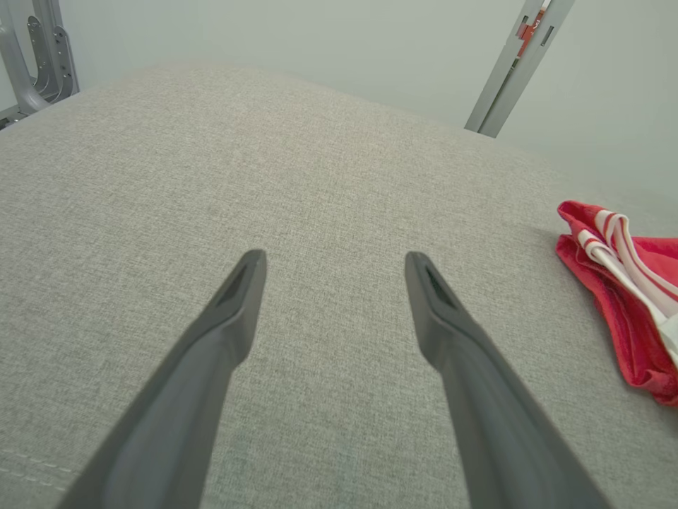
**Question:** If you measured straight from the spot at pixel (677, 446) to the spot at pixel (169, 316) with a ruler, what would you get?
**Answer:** 29.3 cm

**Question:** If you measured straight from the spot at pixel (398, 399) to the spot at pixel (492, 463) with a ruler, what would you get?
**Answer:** 12.3 cm

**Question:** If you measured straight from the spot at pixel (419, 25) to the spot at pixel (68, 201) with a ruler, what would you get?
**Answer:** 68.3 cm

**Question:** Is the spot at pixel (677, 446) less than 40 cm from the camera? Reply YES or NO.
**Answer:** YES

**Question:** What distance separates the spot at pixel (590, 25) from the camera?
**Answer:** 60.4 cm

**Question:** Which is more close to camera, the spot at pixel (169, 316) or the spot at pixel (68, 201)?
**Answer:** the spot at pixel (169, 316)

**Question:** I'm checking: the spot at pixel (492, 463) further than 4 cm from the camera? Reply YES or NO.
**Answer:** YES

